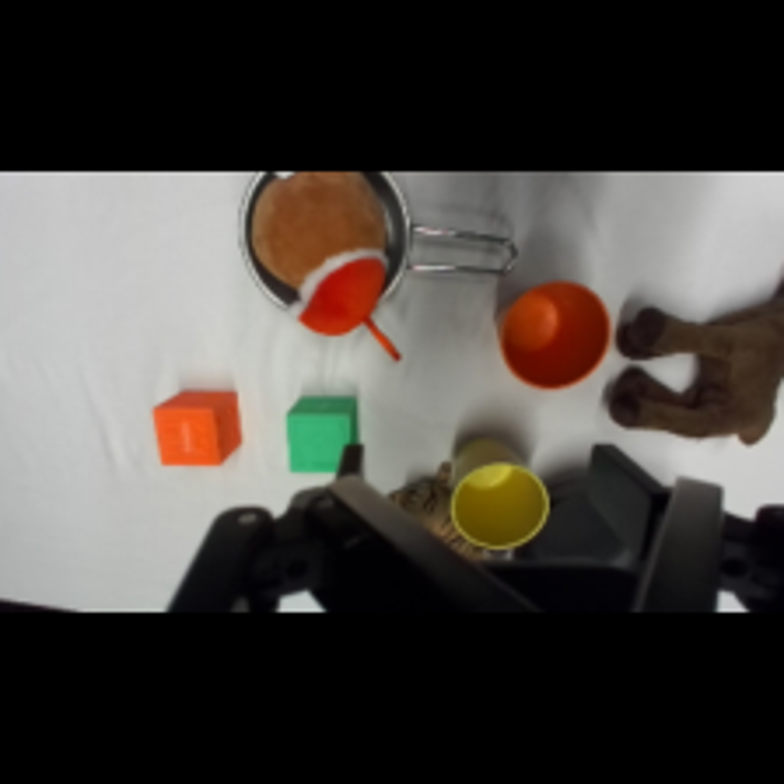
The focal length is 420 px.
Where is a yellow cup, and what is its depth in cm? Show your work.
Location: (495, 502)
Endpoints: (461, 531), (522, 469)
Apparent span = √((522 − 461)² + (531 − 469)²) = 87 px
Actual span ≈ 8.4 cm
Depth = focal length × actual span ÷ apparent span = 420 × 8.4 ÷ 87 = 40.6 cm
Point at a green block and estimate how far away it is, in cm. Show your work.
Location: (320, 428)
Endpoints: (288, 435), (358, 435)
Apparent span = 358 − 288 = 70 px
Actual span ≈ 6.3 cm
Depth = focal length × actual span ÷ apparent span = 420 × 6.3 ÷ 70 = 37.8 cm
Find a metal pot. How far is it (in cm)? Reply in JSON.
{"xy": [400, 232], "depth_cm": 35.0}
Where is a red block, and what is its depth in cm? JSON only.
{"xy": [194, 428], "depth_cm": 38.3}
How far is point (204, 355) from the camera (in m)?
0.41
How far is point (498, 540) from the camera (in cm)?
37.8
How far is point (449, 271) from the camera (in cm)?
36.6
